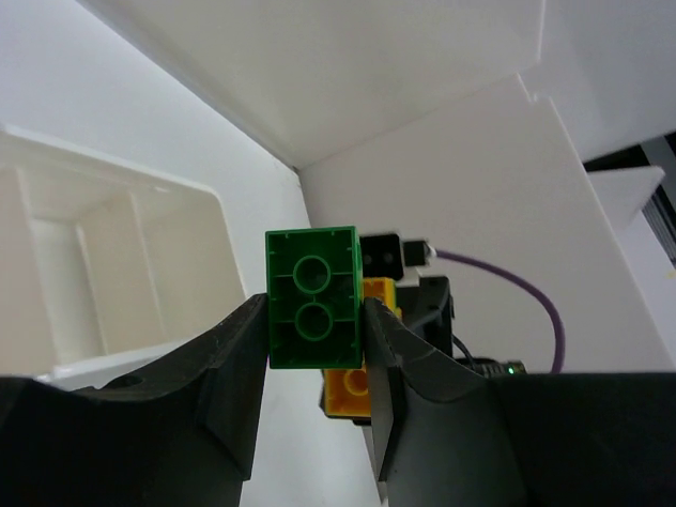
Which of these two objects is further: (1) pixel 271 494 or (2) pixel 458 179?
(2) pixel 458 179

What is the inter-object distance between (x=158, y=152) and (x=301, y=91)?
32.3cm

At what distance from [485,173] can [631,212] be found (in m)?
1.10

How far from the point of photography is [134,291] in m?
0.33

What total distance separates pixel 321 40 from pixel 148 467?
680 millimetres

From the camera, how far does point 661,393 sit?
0.106 feet

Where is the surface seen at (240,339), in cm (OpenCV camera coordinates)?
(-2.3, 2.1, 10.0)

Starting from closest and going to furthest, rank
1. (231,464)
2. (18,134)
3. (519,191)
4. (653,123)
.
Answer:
1. (231,464)
2. (18,134)
3. (519,191)
4. (653,123)

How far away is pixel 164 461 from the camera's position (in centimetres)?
5.7

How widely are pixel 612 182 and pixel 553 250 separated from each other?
0.77 m

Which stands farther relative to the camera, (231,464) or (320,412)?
(320,412)

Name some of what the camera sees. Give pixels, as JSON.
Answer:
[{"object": "purple cable", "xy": [529, 287]}]

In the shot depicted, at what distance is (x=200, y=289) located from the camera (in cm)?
40.3

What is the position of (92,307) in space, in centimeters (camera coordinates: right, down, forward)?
(-20.1, 4.4, 34.0)

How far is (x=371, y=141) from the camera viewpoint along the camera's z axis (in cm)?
94.3

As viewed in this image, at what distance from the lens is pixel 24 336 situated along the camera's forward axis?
24.5 centimetres

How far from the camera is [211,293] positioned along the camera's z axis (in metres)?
0.40

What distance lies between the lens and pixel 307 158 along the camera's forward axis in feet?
3.13
